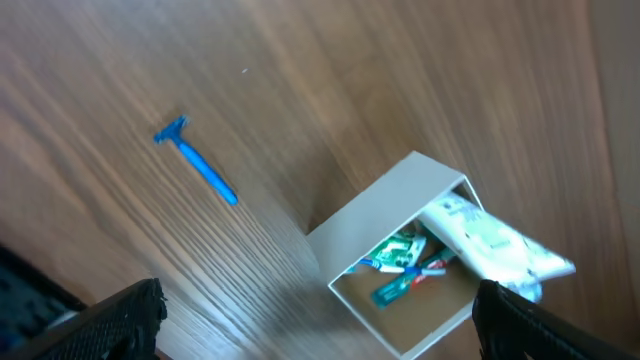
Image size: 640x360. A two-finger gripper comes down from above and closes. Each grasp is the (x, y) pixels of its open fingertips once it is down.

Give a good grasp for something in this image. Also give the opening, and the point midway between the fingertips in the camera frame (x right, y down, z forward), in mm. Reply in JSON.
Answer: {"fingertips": [[467, 279], [544, 230]], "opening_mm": 81, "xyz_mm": [162, 65, 281]}

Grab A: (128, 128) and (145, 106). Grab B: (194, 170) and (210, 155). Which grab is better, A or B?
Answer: B

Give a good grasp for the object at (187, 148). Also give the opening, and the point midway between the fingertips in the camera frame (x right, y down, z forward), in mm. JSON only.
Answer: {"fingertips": [[189, 172], [217, 157]], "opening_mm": 35, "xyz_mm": [-131, -18, 363]}

